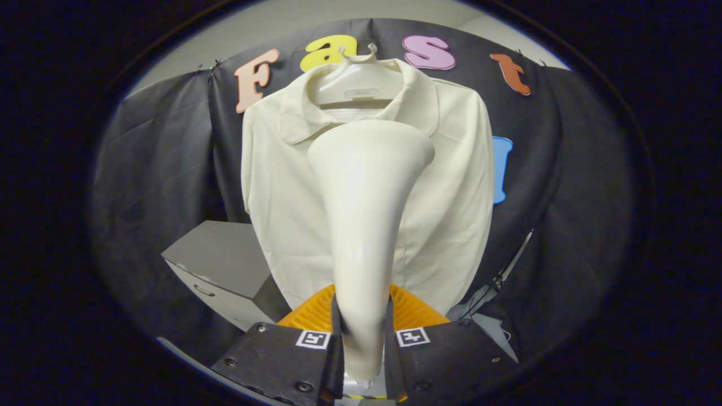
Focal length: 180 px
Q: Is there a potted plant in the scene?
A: No, there is no potted plant in view.
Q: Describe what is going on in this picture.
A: A gripper with orange parts holds a smooth, cream-coloured object with a flared end in front of a cream collared shirt on a hanger. Behind the shirt is a dark curtain with colourful letters on it, and a grey box-like cabinet with a handle stands to the left.
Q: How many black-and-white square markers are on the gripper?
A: There are two square markers on the gripper.
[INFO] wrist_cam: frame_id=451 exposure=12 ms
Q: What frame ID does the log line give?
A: Frame ID 451.
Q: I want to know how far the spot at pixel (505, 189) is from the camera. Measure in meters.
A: 0.592 metres.
